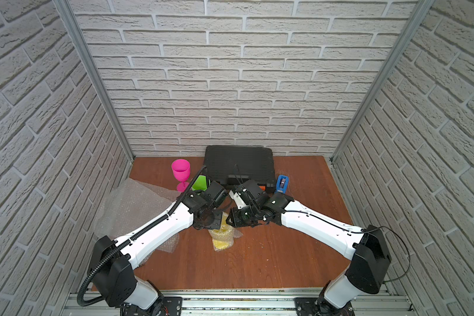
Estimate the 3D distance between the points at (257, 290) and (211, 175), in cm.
53.5
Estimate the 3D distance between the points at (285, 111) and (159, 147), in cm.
70.5
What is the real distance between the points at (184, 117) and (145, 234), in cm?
74.0
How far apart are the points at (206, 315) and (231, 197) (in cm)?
42.1
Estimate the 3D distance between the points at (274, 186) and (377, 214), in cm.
45.0
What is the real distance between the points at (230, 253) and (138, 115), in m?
0.790
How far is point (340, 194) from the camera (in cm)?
108.9
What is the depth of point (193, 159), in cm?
122.3
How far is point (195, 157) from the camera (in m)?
1.241
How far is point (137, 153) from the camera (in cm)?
124.8
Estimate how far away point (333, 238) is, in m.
0.474
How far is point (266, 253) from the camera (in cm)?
89.2
